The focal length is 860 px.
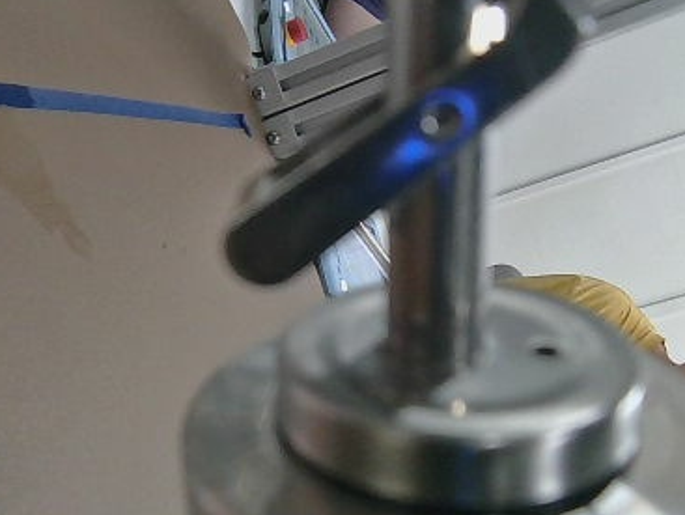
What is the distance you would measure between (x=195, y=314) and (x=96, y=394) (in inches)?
4.17

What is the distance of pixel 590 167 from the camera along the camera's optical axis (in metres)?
2.383

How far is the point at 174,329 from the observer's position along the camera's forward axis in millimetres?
422

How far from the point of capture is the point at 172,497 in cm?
37.4

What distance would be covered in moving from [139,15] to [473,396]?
429 millimetres

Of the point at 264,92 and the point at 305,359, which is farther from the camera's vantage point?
the point at 264,92

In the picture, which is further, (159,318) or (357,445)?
(159,318)

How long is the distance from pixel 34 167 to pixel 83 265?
0.045 m

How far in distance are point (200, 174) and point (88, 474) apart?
0.224 meters

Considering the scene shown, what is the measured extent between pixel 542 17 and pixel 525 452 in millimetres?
59

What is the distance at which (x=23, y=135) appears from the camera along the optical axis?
0.359 m

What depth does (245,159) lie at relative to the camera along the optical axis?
57.9 centimetres

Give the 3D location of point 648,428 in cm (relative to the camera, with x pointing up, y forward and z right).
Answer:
(-2.7, 13.6, 4.9)

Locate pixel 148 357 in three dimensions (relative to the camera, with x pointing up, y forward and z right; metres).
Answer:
(-0.046, 0.392, -0.089)

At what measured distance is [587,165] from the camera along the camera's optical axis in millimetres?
2384

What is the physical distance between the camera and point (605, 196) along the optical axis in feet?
7.831

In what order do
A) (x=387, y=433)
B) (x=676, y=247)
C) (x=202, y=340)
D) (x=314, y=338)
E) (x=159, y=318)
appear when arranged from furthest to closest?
(x=676, y=247), (x=202, y=340), (x=159, y=318), (x=314, y=338), (x=387, y=433)

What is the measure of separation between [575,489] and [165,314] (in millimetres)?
323

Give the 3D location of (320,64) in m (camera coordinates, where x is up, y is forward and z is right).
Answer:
(0.132, 0.601, -0.015)

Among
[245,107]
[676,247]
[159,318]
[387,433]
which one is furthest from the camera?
[676,247]

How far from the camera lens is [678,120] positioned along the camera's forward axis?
7.569 ft

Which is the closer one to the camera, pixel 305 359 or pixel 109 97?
pixel 305 359

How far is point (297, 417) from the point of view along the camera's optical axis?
128 millimetres
